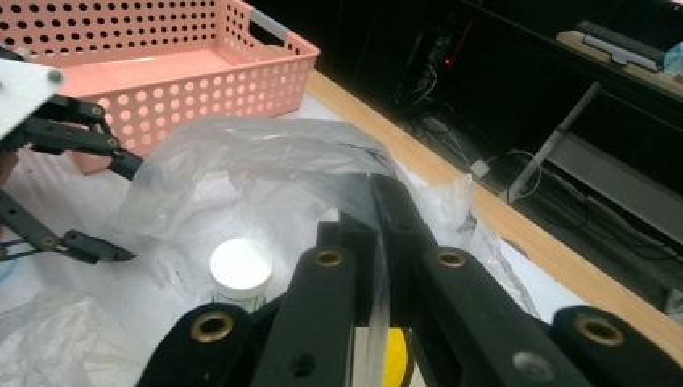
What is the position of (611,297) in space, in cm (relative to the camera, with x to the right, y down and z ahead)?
(30.0, 11.4, 38.4)

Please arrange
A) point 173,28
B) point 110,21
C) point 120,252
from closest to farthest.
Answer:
point 120,252 → point 110,21 → point 173,28

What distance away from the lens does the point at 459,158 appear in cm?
176.7

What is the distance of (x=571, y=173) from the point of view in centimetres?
144.8

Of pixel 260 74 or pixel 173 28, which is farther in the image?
pixel 173 28

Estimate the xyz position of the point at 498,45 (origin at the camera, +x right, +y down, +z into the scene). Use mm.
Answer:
(752, -705, 1650)

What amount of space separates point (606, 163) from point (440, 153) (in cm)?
67.3

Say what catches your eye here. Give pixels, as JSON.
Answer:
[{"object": "bag", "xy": [266, 162]}]

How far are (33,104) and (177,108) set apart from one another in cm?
16.7

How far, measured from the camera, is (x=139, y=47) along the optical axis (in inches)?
18.18

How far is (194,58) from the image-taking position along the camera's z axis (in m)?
0.505

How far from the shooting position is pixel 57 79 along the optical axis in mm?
175

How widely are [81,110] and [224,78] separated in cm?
14.4

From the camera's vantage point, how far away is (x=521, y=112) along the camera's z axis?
5.188 feet

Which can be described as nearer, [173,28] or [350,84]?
[173,28]

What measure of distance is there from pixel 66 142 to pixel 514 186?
5.375 feet

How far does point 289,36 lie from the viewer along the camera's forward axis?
0.450m

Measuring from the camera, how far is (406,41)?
1572 millimetres
